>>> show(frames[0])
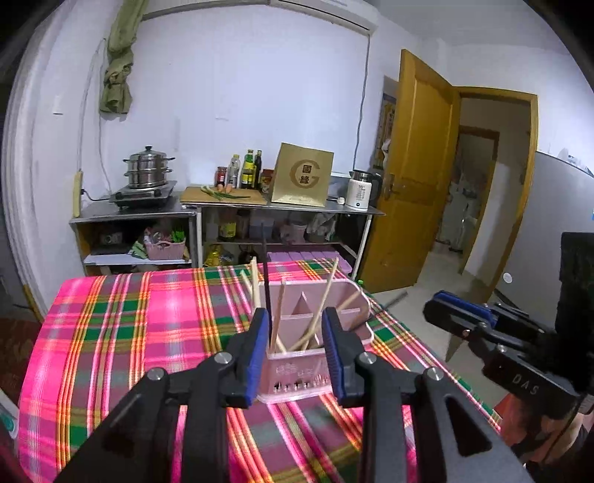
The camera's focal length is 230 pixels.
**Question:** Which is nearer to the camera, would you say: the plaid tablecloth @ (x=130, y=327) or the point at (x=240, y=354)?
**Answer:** The point at (x=240, y=354).

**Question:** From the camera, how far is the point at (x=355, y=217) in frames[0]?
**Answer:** 1592mm.

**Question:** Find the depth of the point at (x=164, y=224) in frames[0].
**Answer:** 1030mm.

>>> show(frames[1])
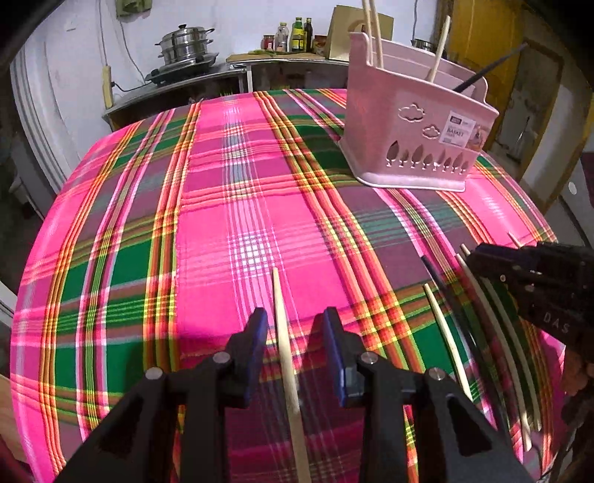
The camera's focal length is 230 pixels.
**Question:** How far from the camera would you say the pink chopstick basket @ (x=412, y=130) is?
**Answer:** 151mm.

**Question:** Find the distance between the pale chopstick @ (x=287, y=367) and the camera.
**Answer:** 110mm.

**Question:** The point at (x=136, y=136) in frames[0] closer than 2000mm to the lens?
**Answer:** Yes.

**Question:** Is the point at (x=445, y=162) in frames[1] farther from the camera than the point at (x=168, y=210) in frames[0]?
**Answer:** No.

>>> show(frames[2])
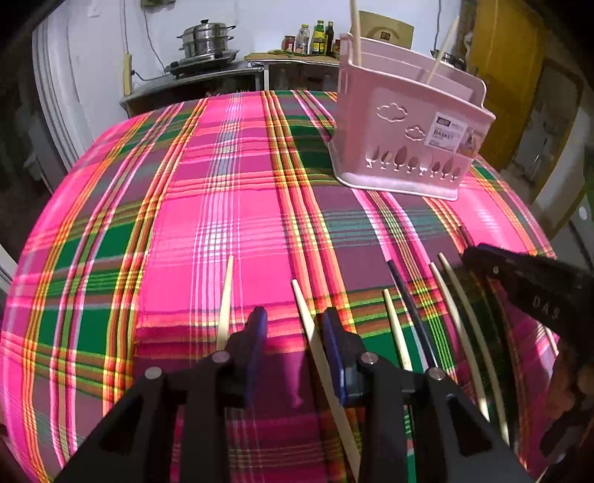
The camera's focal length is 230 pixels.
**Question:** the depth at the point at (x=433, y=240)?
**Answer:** 164mm.

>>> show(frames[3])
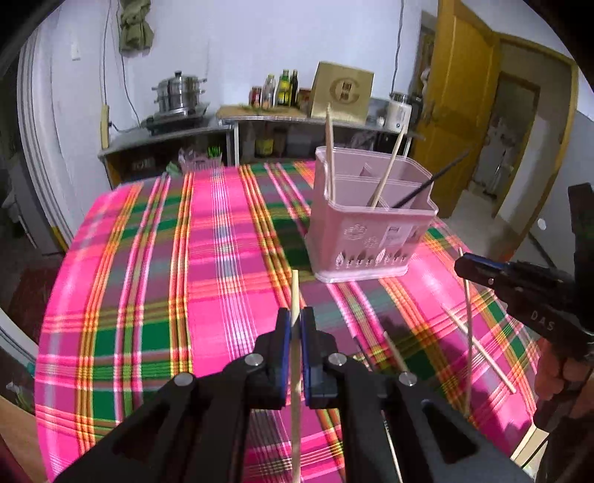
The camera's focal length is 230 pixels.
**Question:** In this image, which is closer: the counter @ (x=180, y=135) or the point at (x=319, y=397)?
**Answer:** The point at (x=319, y=397).

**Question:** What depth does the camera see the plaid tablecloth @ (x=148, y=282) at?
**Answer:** 258mm.

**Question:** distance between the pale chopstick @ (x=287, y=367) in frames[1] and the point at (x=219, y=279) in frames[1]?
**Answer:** 69mm.

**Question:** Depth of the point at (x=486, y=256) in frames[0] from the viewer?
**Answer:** 2161mm.

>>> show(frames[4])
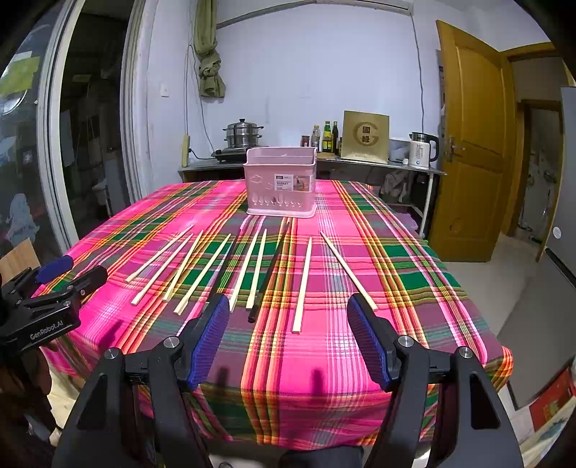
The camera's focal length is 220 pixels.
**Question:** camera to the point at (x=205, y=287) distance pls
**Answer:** 258mm.

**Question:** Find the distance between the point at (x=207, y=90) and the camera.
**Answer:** 1446mm.

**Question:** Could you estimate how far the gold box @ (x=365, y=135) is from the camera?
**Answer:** 1159mm.

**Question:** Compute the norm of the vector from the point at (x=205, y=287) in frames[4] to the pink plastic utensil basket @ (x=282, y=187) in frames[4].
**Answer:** 259mm.

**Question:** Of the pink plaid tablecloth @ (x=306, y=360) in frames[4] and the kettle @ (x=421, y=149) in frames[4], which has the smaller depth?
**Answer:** The pink plaid tablecloth.

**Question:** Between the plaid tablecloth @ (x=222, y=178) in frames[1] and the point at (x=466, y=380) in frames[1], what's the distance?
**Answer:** 254mm.

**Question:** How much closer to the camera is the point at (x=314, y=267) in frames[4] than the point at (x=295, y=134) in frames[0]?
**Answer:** 1128mm.

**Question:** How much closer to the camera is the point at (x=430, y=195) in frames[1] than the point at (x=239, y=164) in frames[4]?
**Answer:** 1129mm.

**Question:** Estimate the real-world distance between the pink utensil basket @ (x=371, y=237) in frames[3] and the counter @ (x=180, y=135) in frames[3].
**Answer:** 995mm.

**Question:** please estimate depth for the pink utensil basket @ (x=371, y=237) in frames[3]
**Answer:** 251mm.

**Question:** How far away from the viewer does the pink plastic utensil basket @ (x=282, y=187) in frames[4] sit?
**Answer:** 436mm.

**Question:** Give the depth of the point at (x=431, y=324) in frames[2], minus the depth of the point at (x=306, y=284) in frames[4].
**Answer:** -138mm.

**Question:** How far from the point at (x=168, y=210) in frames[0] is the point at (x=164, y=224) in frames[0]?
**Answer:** 117mm.

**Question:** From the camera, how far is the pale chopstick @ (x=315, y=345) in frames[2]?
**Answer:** 117mm.

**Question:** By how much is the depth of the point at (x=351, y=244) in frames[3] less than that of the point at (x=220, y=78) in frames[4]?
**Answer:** 1197mm.

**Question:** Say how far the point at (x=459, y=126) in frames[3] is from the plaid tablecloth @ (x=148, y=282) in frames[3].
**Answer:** 1941mm.

